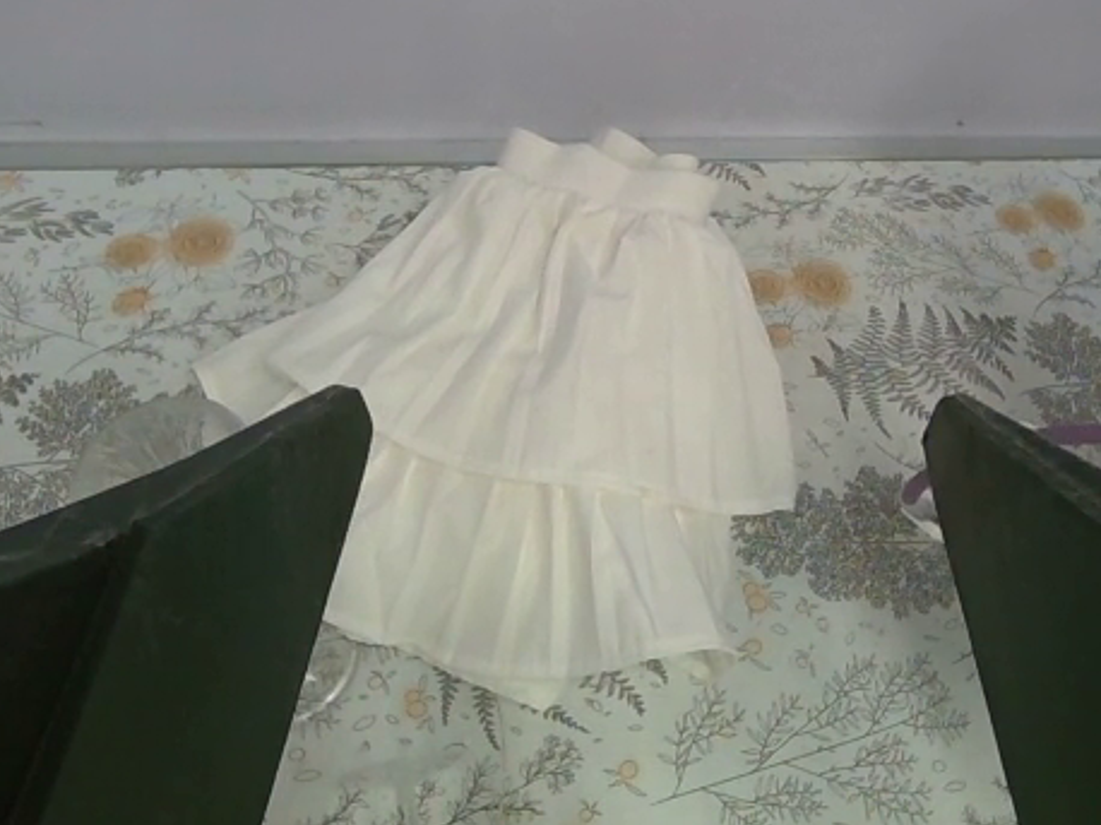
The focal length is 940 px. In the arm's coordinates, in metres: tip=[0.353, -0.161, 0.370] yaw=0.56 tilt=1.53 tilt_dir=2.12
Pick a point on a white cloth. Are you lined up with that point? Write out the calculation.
White cloth: pixel (537, 386)
Spot straight below the gripper: (518, 804)
Error right in the image ~ -0.009 m (as if seen from straight overhead; perspective puts the point's pixel right of the landing spot)
Error up in the image ~ 0.192 m
Image right, in the arm's axes = (cos(yaw), sin(yaw)) = (cos(0.56), sin(0.56)) = (0.847, 0.531)
Image up, in the arm's axes = (-sin(yaw), cos(yaw)) = (-0.531, 0.847)
Move = error right * image right + error up * image up = -0.009 * (0.847, 0.531) + 0.192 * (-0.531, 0.847) = (-0.110, 0.158) m
Goal = tip + move = (0.353, -0.161) + (-0.110, 0.158) = (0.243, -0.003) m
Length of the move = sqrt((-0.110)**2 + 0.158**2) = 0.193 m
Lined up (within 0.02 m)? 0.193 >= 0.02, so no
